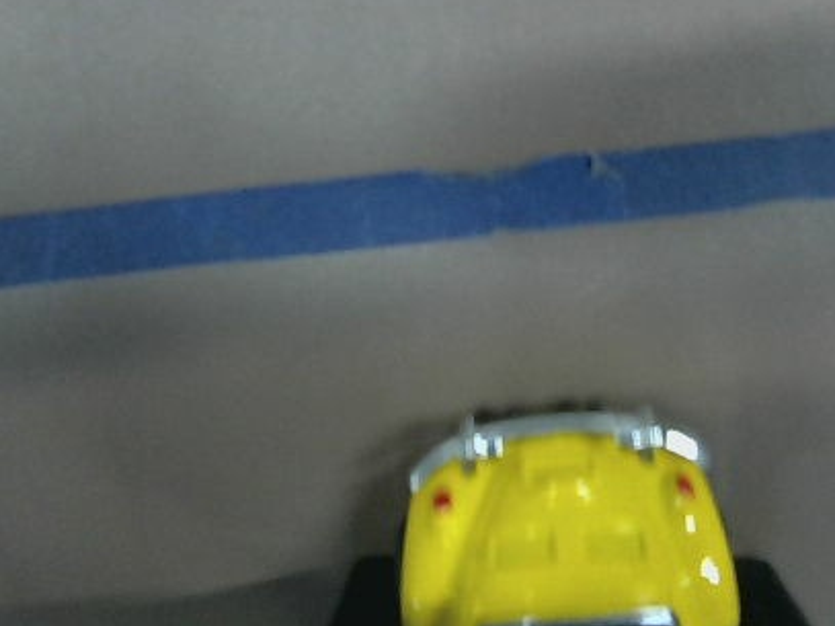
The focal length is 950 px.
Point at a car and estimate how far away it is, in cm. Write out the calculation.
Location: (569, 596)
Endpoints: (401, 585), (735, 585)
Apparent size = 735 - 401 = 334 px
Actual size: about 4.7 cm
Depth = focal length * actual size / apparent size = 950 * 4.7 / 334 = 13.4 cm
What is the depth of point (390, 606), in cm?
14.2
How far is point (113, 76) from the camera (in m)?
0.14
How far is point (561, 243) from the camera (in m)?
0.14
